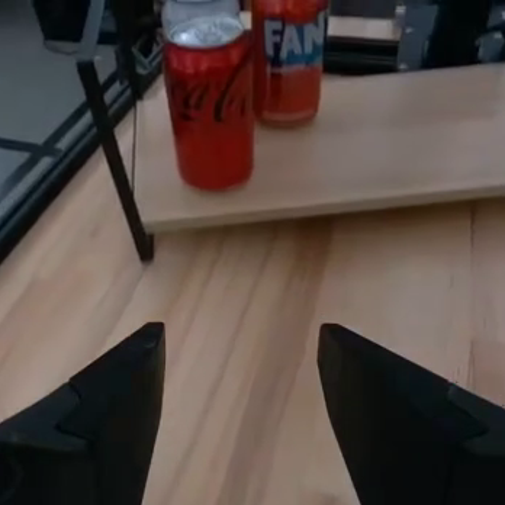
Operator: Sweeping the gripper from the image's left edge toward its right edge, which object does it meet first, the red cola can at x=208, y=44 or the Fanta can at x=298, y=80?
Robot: the red cola can
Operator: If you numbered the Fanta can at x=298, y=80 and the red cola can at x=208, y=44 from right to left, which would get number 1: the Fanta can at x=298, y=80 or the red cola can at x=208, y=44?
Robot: the Fanta can
